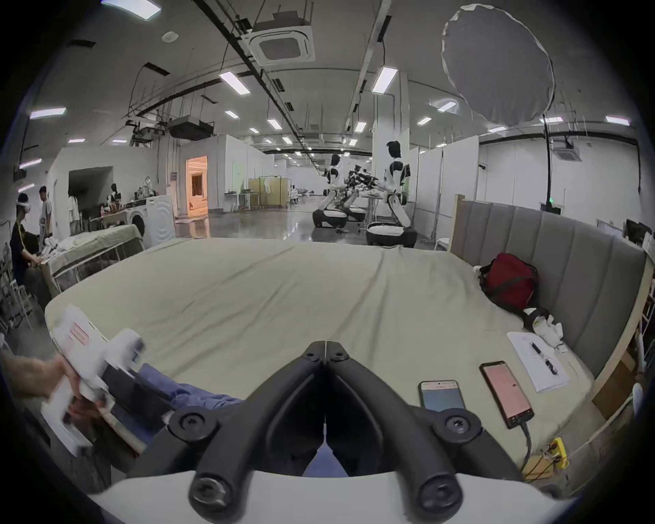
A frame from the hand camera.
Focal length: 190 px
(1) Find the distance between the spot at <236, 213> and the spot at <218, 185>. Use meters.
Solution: approximately 1.33 m
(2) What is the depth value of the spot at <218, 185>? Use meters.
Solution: approximately 6.09 m
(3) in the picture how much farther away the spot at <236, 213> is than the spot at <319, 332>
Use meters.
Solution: approximately 6.05 m
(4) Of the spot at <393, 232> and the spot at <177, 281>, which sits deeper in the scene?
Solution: the spot at <393, 232>
